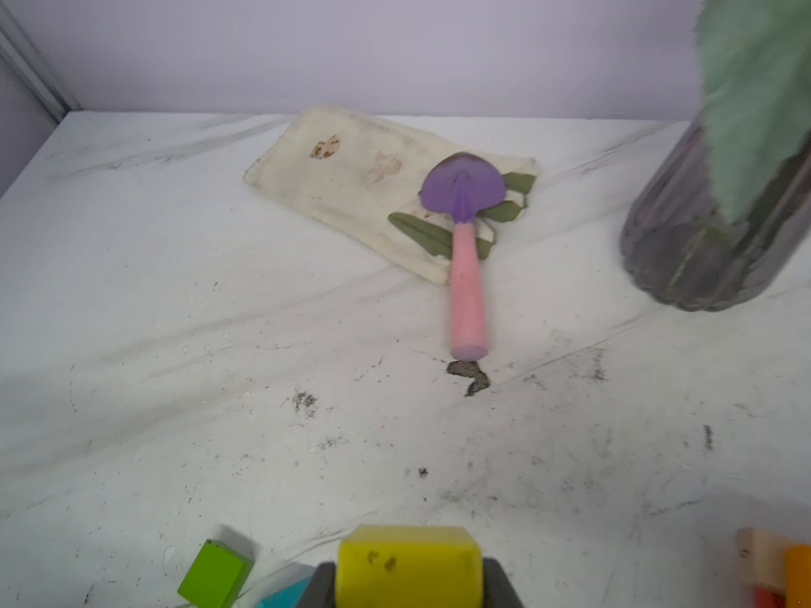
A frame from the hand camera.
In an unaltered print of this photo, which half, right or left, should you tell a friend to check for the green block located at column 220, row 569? Left.
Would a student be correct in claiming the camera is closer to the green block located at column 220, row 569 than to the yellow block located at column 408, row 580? No.
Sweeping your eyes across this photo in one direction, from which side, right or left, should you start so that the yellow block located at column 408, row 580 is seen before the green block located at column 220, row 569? Right.
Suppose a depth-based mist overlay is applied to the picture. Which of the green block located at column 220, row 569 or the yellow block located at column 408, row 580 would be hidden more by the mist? The green block.
